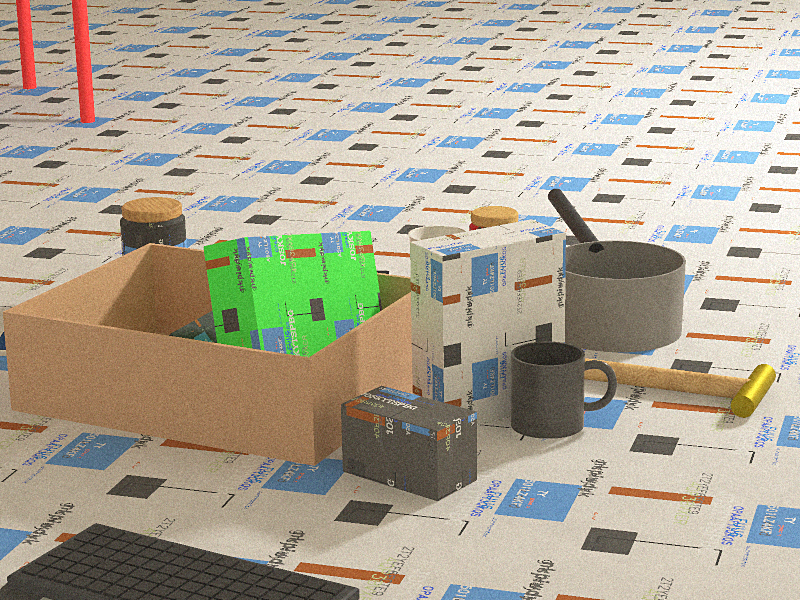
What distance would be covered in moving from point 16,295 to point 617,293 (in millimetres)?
846

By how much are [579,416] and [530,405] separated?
5.9 cm

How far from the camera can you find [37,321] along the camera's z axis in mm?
2093

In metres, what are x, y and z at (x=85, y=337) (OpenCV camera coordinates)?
(-0.350, 0.042, 2.069)

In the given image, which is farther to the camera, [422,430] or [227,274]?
[227,274]

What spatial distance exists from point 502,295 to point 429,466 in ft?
0.843

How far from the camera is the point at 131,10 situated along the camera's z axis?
4872 millimetres

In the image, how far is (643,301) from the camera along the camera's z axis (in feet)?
7.478

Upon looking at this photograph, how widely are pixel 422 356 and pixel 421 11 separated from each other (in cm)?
281.7

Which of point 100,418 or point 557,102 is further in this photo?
point 557,102

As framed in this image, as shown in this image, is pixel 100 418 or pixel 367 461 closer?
pixel 367 461

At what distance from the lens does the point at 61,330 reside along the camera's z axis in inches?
81.95

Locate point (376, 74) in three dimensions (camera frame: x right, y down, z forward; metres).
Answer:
(-0.050, -0.484, 3.996)

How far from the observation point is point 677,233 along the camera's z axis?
2793 millimetres

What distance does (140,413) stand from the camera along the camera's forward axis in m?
2.065

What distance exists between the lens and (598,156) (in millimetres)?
3261

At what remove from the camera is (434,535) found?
1.810 meters
